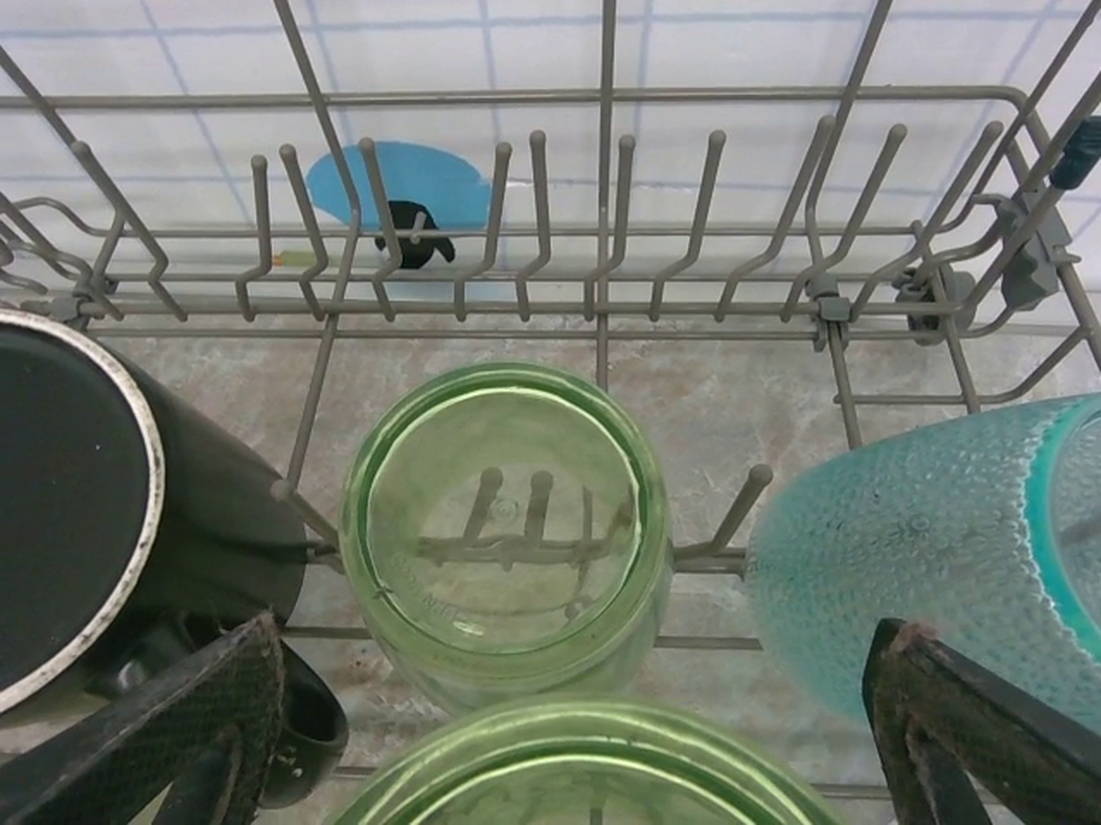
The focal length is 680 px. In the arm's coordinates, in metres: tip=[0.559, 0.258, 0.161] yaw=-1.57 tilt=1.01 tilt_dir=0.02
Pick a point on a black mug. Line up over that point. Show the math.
Black mug: at (86, 499)
Going straight down, the gripper lands at: (576, 689)
Offset right in the picture ≈ -0.091 m
Offset up in the picture ≈ 0.032 m
Picture right, in the arm's axes = (cos(yaw), sin(yaw)) = (cos(-1.57), sin(-1.57)) = (0.001, -1.000)
Picture up, in the arm's axes = (-sin(yaw), cos(yaw)) = (1.000, 0.001)
Move = offset right × picture right + offset up × picture up = -0.091 × (0.001, -1.000) + 0.032 × (1.000, 0.001) = (0.032, 0.091) m
Goal = tip + move = (0.559, 0.258) + (0.032, 0.091) = (0.591, 0.349) m
Length of the move = √(0.032² + 0.091²) = 0.096 m
Lined up to begin with (within 0.02 m)? 0.096 ≥ 0.02, so no
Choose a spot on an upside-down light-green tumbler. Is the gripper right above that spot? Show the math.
Upside-down light-green tumbler: at (503, 525)
Going straight down, the gripper lands at: (576, 689)
Offset right in the picture ≈ -0.013 m
Offset up in the picture ≈ 0.030 m
Picture right, in the arm's axes = (cos(yaw), sin(yaw)) = (cos(-1.57), sin(-1.57)) = (0.001, -1.000)
Picture up, in the arm's axes = (-sin(yaw), cos(yaw)) = (1.000, 0.001)
Move = offset right × picture right + offset up × picture up = -0.013 × (0.001, -1.000) + 0.030 × (1.000, 0.001) = (0.030, 0.013) m
Goal = tip + move = (0.559, 0.258) + (0.030, 0.013) = (0.589, 0.271) m
Length of the move = √(0.030² + 0.013²) = 0.033 m
Lined up (within 0.02 m)? 0.033 ≥ 0.02, so no
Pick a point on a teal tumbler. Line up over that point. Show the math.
Teal tumbler: at (929, 550)
Going straight down, the gripper lands at: (576, 689)
Offset right in the picture ≈ 0.066 m
Offset up in the picture ≈ 0.024 m
Picture right, in the arm's axes = (cos(yaw), sin(yaw)) = (cos(-1.57), sin(-1.57)) = (0.001, -1.000)
Picture up, in the arm's axes = (-sin(yaw), cos(yaw)) = (1.000, 0.001)
Move = offset right × picture right + offset up × picture up = 0.066 × (0.001, -1.000) + 0.024 × (1.000, 0.001) = (0.024, -0.066) m
Goal = tip + move = (0.559, 0.258) + (0.024, -0.066) = (0.583, 0.192) m
Length of the move = √(0.024² + (-0.066)²) = 0.070 m
Lined up to begin with (within 0.02 m)? 0.070 ≥ 0.02, so no
